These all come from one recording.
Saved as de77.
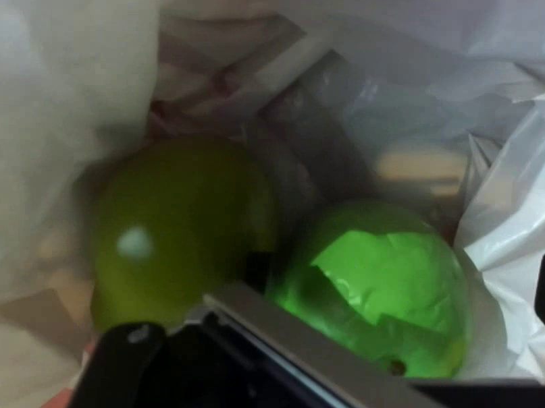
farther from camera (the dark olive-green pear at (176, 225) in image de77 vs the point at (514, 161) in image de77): the point at (514, 161) in image de77
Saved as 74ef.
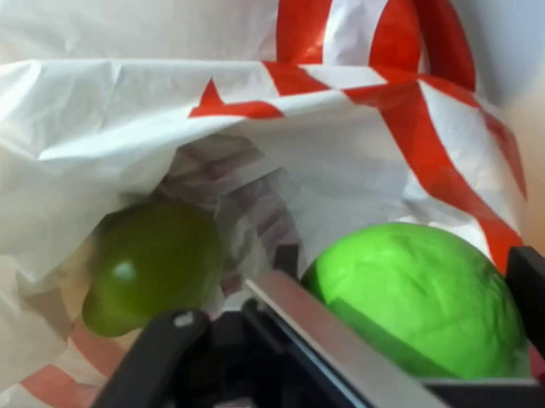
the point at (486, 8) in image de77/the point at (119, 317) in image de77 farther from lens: the point at (119, 317) in image de77
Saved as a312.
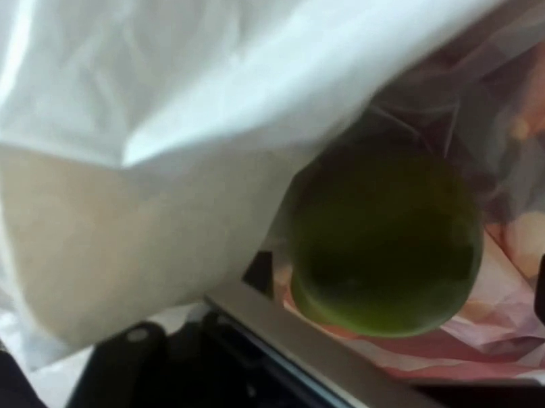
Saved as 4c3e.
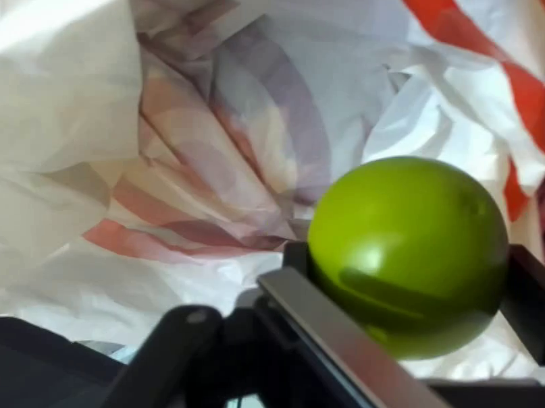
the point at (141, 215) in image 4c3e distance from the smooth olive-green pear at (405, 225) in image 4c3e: 10.0 inches
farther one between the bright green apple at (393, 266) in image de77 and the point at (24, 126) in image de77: the bright green apple at (393, 266) in image de77
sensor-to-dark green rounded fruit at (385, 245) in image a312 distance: 5.6 inches
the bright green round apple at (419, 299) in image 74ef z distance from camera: 4.7 inches
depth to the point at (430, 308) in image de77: 5.6 inches
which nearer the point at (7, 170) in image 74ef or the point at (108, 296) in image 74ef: the point at (7, 170) in image 74ef
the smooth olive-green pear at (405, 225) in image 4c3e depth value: 4.8 inches
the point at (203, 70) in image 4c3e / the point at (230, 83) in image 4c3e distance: 0.6 inches
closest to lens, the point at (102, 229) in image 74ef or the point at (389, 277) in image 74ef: the point at (389, 277) in image 74ef
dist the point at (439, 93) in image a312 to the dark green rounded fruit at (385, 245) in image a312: 2.0 inches
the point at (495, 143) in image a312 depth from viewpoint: 6.4 inches
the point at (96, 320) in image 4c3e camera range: 14.1 inches
